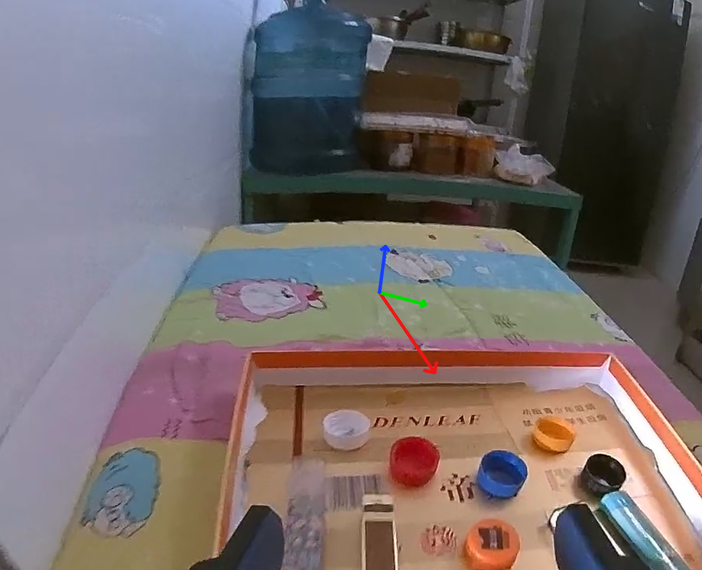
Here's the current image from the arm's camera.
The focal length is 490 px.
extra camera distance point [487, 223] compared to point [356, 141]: 111 centimetres
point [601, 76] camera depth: 179 centimetres
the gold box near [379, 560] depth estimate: 21 centimetres
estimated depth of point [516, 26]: 199 centimetres
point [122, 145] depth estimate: 37 centimetres
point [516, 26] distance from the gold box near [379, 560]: 237 centimetres
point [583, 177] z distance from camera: 200 centimetres
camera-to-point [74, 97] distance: 27 centimetres
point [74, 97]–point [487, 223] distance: 213 centimetres
